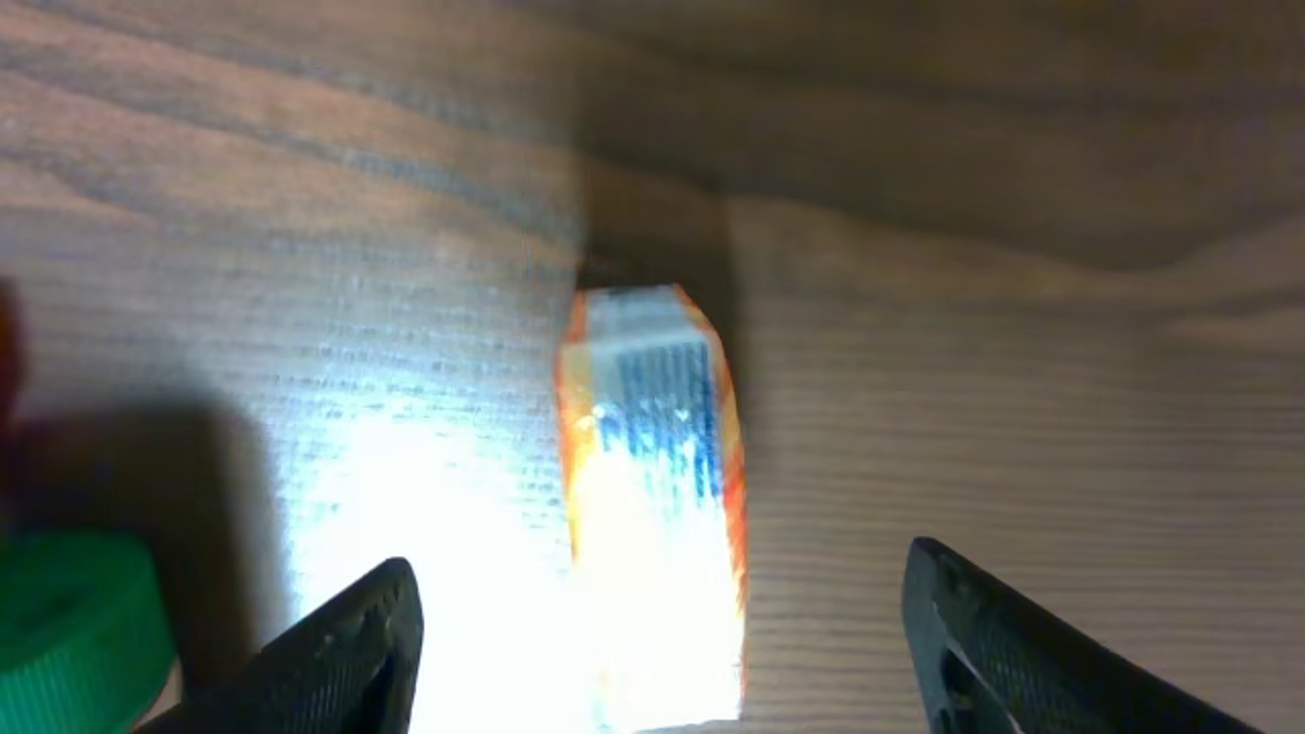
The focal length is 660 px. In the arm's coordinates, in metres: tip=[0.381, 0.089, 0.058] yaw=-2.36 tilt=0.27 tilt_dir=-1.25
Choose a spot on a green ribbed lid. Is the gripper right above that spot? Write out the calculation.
Green ribbed lid: at (88, 653)
Going straight down, the gripper lands at: (635, 562)
Error right in the image ≈ -0.097 m
Error up in the image ≈ -0.022 m
Image right, in the arm's axes = (cos(yaw), sin(yaw)) = (cos(-2.36), sin(-2.36)) = (-0.710, -0.704)
Image up, in the arm's axes = (-sin(yaw), cos(yaw)) = (0.704, -0.710)
Move = error right × image right + error up × image up = -0.097 × (-0.710, -0.704) + (-0.022) × (0.704, -0.710) = (0.053, 0.084) m
New position = tip + move = (0.381, 0.089) + (0.053, 0.084) = (0.434, 0.173) m
Distance to move = √(0.053² + 0.084²) = 0.099 m
Lined up (within 0.02 m)? 0.099 ≥ 0.02, so no
